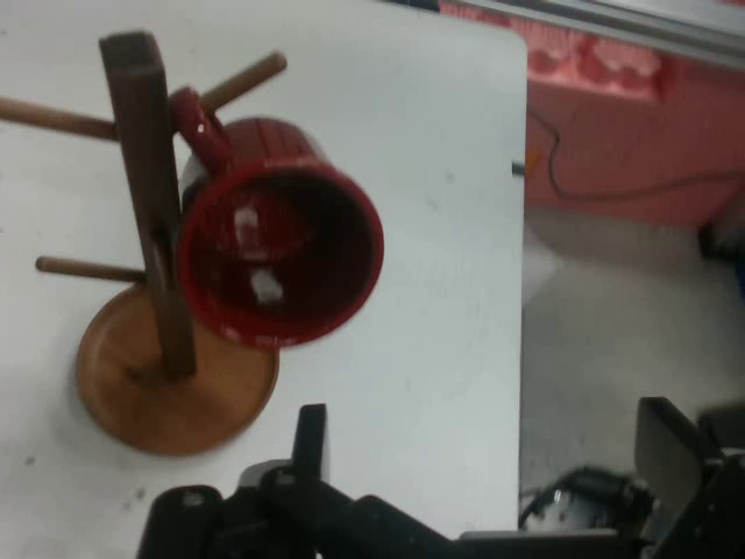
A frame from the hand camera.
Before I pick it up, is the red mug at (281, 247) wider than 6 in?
no

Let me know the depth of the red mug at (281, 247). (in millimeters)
423 mm

